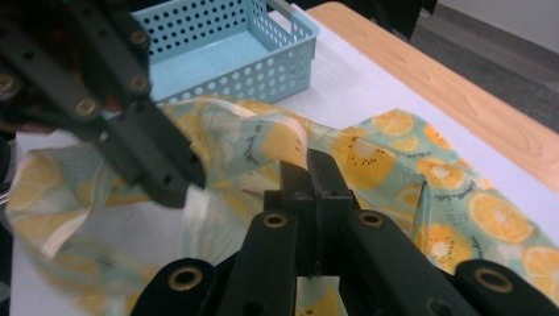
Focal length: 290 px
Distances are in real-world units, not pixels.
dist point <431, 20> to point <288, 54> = 165.8 centimetres
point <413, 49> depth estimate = 47.0 centimetres
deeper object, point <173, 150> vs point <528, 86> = Point <528, 86>
